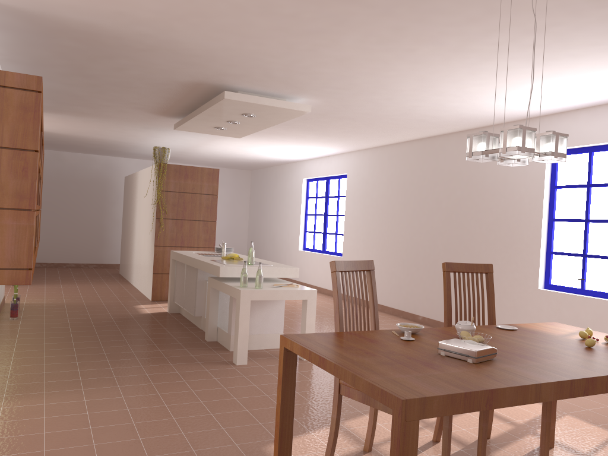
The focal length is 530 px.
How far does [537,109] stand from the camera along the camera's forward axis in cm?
519

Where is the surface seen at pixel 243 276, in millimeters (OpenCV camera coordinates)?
(-542, 431, 4691)

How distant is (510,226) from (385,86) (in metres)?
2.26

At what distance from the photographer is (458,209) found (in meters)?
6.52

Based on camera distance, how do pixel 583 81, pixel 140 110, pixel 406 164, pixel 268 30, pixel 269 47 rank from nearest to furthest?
1. pixel 268 30
2. pixel 269 47
3. pixel 583 81
4. pixel 140 110
5. pixel 406 164

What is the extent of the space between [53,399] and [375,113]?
13.5 feet

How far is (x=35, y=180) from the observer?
302 centimetres

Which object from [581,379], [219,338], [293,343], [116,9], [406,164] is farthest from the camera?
[406,164]

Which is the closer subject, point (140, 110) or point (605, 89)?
point (605, 89)

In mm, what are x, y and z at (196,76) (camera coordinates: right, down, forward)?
(-959, -1350, 4685)

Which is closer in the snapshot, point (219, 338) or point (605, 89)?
point (605, 89)

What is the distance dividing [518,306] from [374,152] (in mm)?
3519

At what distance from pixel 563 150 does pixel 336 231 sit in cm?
714

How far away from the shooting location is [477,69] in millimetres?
4042

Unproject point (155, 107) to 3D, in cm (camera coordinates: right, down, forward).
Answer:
(-173, -141, 612)

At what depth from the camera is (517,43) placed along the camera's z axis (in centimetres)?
343

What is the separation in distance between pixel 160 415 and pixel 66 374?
3.79 feet

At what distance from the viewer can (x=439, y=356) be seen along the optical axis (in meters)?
2.12

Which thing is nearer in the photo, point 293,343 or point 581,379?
point 581,379

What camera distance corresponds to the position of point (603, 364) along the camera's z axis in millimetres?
2146

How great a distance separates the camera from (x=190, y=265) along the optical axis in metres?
5.87

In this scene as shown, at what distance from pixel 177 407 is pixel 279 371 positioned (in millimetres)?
1404

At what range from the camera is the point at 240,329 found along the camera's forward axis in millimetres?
4505
